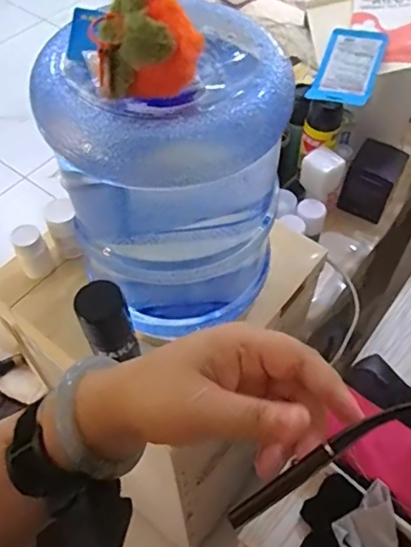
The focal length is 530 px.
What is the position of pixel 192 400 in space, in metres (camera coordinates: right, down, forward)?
(-0.007, 0.066, 0.279)

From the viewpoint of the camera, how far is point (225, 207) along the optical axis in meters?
0.509

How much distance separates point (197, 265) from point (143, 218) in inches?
2.95

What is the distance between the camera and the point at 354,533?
1.879 feet

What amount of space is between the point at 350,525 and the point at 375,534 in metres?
0.027

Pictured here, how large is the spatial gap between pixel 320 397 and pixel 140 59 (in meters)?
0.241

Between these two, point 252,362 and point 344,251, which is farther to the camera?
point 344,251

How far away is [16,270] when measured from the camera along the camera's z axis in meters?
0.649

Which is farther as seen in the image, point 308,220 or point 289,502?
point 308,220

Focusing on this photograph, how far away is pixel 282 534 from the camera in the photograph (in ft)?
2.004

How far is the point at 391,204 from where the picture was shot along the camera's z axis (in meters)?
1.132

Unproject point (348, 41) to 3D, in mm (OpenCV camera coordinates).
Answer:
(262, -425, 955)

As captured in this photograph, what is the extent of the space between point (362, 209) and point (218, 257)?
660 mm

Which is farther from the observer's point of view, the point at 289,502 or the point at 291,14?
the point at 291,14

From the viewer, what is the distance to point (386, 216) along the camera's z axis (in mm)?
1119

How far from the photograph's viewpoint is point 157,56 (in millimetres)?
345

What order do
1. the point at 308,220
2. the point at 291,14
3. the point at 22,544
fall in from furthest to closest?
the point at 291,14
the point at 308,220
the point at 22,544

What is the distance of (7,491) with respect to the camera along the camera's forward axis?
34.7 centimetres

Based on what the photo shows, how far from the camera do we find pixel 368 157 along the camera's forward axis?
1.071 meters

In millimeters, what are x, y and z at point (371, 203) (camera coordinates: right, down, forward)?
(345, -146, 1090)

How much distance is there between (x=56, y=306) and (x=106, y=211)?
0.187 metres

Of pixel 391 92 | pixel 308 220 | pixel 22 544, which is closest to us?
pixel 22 544

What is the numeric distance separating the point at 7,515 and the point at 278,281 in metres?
0.433
